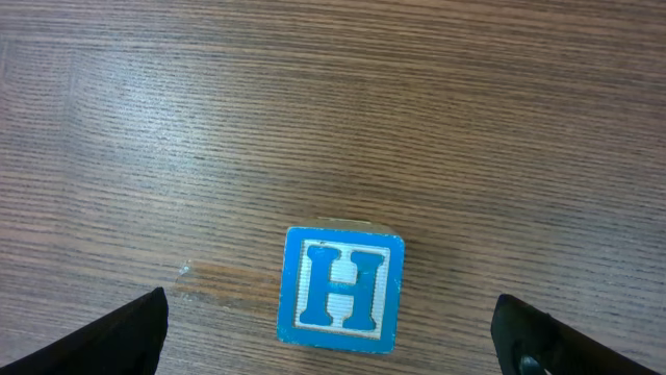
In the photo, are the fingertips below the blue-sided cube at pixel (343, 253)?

yes

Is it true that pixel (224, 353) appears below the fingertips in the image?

yes

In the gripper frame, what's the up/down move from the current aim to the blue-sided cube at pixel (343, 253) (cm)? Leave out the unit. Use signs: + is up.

+2.0

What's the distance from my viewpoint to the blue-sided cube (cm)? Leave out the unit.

8.5

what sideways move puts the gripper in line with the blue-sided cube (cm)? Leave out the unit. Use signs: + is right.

+0.4

